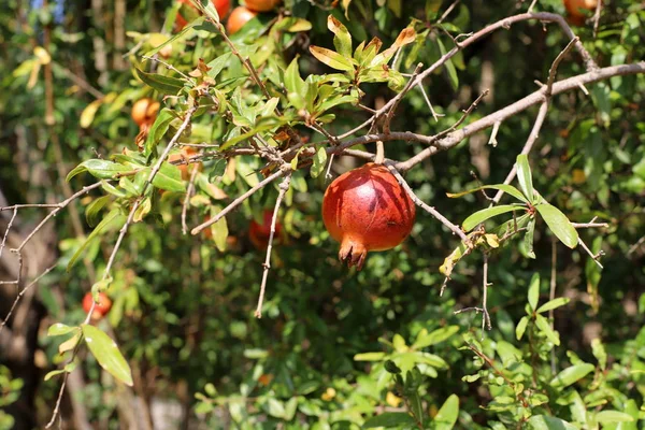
> How much is the width of the ripe red pomegranate at (x=367, y=212)? In metres, please.
0.079m
> How long does the narrow leaf at (x=496, y=186) measure from end to end? In metres, please.
0.066m
> Let me know the length of the thin twig at (x=270, y=244). In metres, please.
0.121m
> What's the camera's distance to the ripe red pomegranate at (x=367, y=212)? In metres, please.
0.888m
